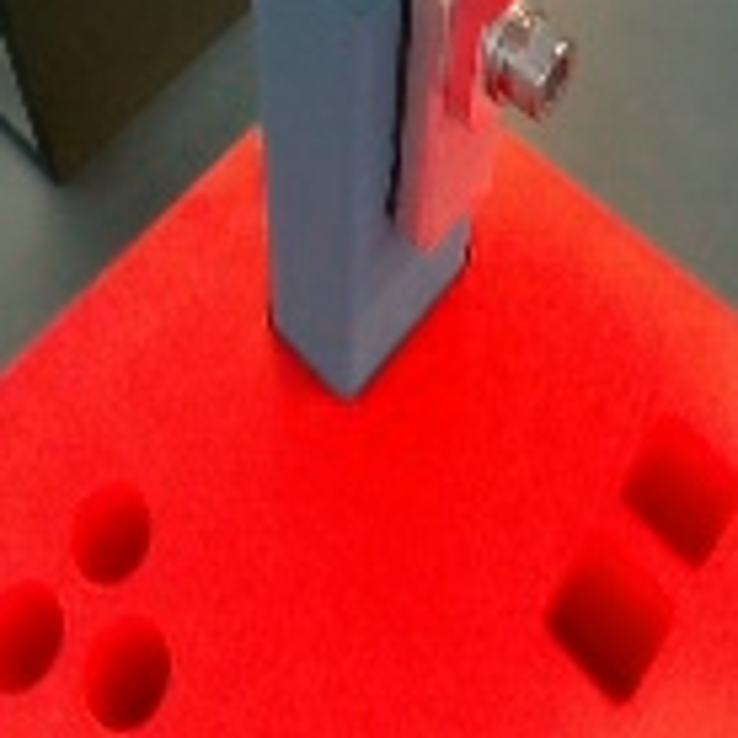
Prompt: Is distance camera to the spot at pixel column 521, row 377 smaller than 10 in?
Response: Yes

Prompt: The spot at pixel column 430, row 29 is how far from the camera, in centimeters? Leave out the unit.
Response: 12.3

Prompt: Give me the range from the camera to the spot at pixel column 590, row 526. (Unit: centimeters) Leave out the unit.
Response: 15.6

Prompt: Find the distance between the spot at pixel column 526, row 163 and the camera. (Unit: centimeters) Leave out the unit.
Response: 19.3

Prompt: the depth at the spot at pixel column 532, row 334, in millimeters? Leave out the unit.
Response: 174

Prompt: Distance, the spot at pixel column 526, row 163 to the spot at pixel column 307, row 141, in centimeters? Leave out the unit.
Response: 7.2

